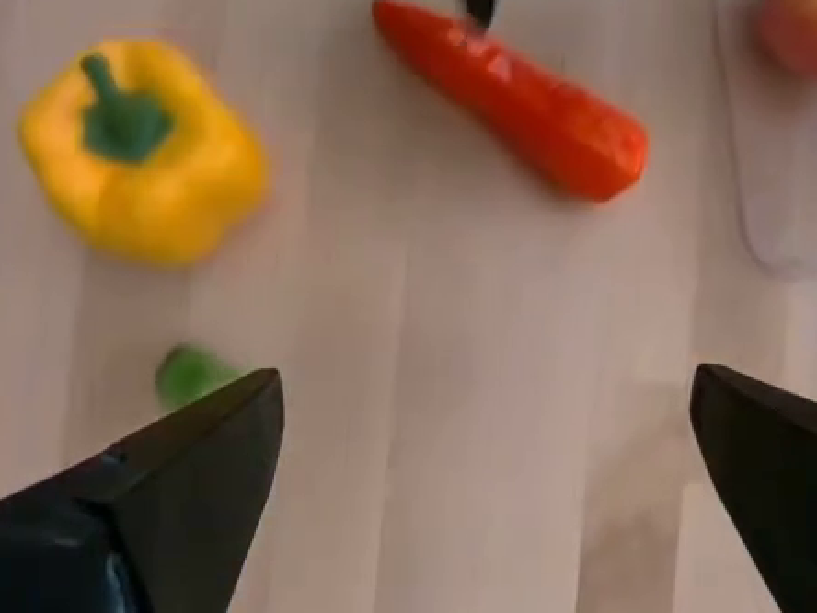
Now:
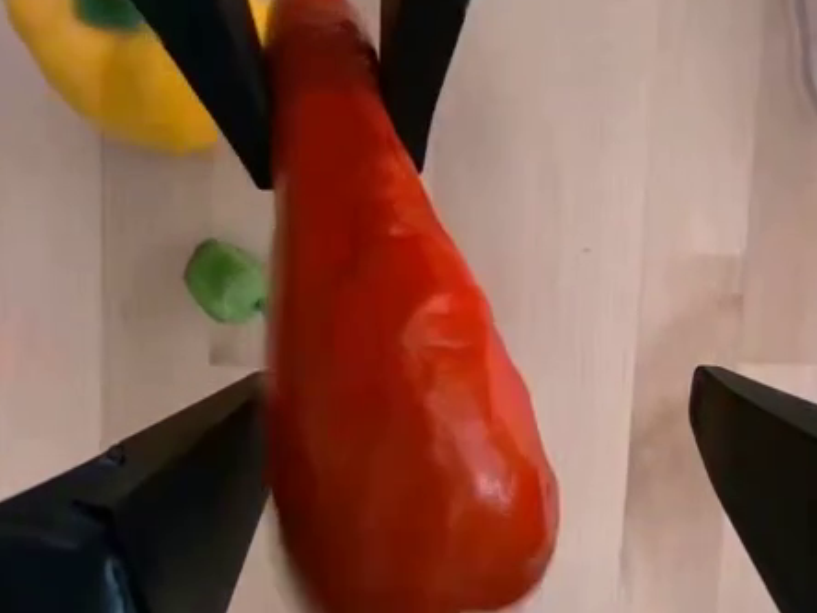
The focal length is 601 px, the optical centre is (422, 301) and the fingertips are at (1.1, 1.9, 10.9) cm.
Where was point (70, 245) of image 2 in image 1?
[43, 345]
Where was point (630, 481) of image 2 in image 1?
[580, 594]
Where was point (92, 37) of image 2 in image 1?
[94, 170]
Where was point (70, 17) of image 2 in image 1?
[76, 148]
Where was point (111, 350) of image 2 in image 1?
[70, 450]
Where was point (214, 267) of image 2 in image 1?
[187, 371]
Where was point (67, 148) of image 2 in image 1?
[55, 255]
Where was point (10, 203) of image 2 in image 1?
out of view
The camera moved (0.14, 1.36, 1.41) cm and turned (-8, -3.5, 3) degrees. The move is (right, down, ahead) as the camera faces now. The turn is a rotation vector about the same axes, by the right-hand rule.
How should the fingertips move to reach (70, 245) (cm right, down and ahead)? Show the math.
Same point in image 1: (43, 345)
Lens distortion: small
Without the rotation = (43, 345) rotated by (8, 3.5, -3) degrees = (94, 279)
Disparity in y = 279 - 245 = 34 px
Pixels from centre = 279 - 301 = -22 px
Depth = (focal length * move down - pixels from centre * move ahead) / disparity = (601 * 1.36 - (-22) * 1.41) / 34 = (817.36 - (-31.02)) / 34 = 848.38 / 34 = 25.0 cm
Right of the camera ≈ -14.9 cm
Down from the camera ≈ -2.3 cm
From the fingertips = (right, down, depth) - fingertips = (-14.9, -2.3, 25.0) - (1.1, 1.9, 10.9) = (-16.0, -4.2, 14.1) cm
Is that point where the fingertips would close? no
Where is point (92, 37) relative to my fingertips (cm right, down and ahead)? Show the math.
Same point in image 1: (94, 170)
Lens distortion: small
Without the rotation = (94, 170) rotated by (8, 3.5, -3) degrees = (120, 101)
Disparity in y = 101 - 37 = 64 px
Pixels from centre = 101 - 301 = -200 px
Depth = (focal length * move down - pixels from centre * move ahead) / disparity = (601 * 1.36 - (-200) * 1.41) / 64 = (817.36 - (-282)) / 64 = 1099.36 / 64 = 17.2 cm
Right of the camera ≈ -9.6 cm
Down from the camera ≈ -7.7 cm
From the fingertips = (right, down, depth) - fingertips = (-9.6, -7.7, 17.2) - (1.1, 1.9, 10.9) = (-10.7, -9.6, 6.3) cm
Is that point where the fingertips would close? no
